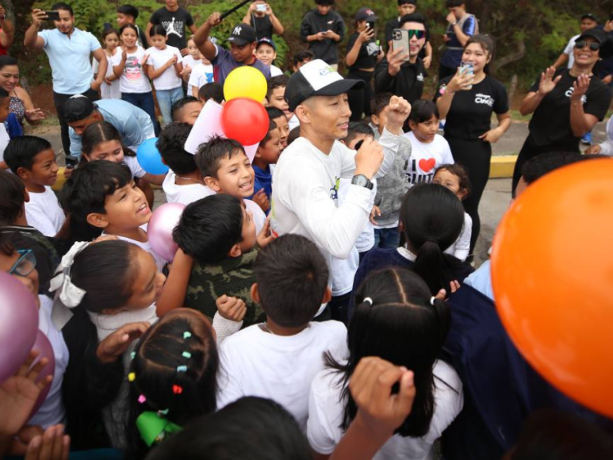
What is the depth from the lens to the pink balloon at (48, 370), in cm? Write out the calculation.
Edge pixels: (39, 330), (36, 413)
Physical size across the line of sight ≈ 26.9 cm
Size in the image = √((39 − 36)² + (413 − 330)²) = 83 px
Focal length ≈ 450 px
Distance from the camera = focal length × physical size / size in the image = 450 × 26.9 / 83 = 145.8 cm
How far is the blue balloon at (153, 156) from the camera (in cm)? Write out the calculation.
Edge pixels: (147, 138), (160, 174)
Physical size across the line of sight ≈ 30.1 cm
Size in the image = √((160 − 147)² + (174 − 138)²) = 38 px
Distance from the camera = focal length × physical size / size in the image = 450 × 30.1 / 38 = 356.4 cm
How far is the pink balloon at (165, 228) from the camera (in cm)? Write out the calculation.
Edge pixels: (175, 202), (164, 262)
Physical size across the line of sight ≈ 31.5 cm
Size in the image = √((175 − 164)² + (262 − 202)²) = 61 px
Distance from the camera = focal length × physical size / size in the image = 450 × 31.5 / 61 = 232.4 cm
